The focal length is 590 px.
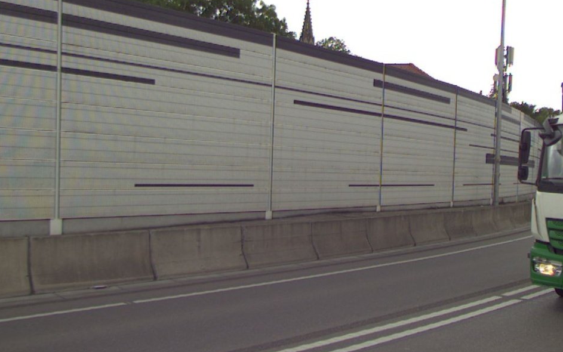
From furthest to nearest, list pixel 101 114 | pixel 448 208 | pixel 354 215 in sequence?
pixel 448 208
pixel 354 215
pixel 101 114

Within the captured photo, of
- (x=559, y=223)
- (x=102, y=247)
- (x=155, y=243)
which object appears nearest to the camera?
(x=559, y=223)

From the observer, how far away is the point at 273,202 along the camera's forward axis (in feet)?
45.9

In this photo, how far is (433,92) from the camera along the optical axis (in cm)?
1943

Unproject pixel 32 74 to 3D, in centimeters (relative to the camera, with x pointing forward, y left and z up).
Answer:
(1024, 425, 166)

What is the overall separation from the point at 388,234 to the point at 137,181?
6.65 m

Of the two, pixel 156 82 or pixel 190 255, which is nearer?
pixel 190 255

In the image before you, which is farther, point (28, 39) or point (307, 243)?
point (307, 243)

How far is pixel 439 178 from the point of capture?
19949mm

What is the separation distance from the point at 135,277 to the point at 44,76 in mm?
3712

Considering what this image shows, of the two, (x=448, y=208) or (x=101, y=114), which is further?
(x=448, y=208)

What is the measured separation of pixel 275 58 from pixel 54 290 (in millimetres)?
7291

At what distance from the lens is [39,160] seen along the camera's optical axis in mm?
10372

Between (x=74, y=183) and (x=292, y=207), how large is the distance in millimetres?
5484

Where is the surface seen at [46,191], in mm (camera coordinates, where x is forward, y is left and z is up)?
(10461, 4107, -256)

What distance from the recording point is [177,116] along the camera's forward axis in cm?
1214

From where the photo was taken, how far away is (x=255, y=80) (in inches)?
531

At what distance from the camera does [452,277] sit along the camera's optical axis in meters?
10.1

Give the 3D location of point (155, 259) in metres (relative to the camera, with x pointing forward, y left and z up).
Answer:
(10.30, 2.17, -1.40)

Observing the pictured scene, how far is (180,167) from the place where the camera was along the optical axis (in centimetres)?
1224

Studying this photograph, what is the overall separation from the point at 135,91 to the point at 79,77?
1.11m

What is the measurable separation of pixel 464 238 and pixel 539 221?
32.5 ft

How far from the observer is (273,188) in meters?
14.0
